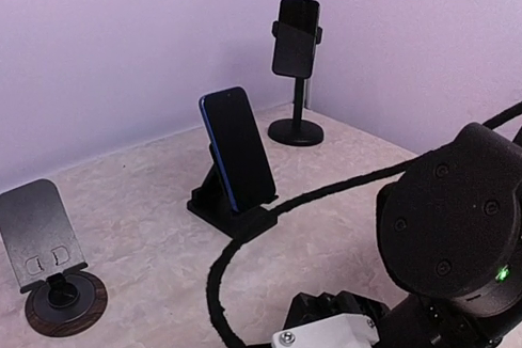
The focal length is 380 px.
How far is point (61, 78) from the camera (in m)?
0.586
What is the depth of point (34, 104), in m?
0.578
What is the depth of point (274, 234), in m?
0.473
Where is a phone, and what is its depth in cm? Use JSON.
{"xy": [241, 159], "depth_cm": 44.4}
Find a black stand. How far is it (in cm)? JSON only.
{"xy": [210, 204], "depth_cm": 52.1}
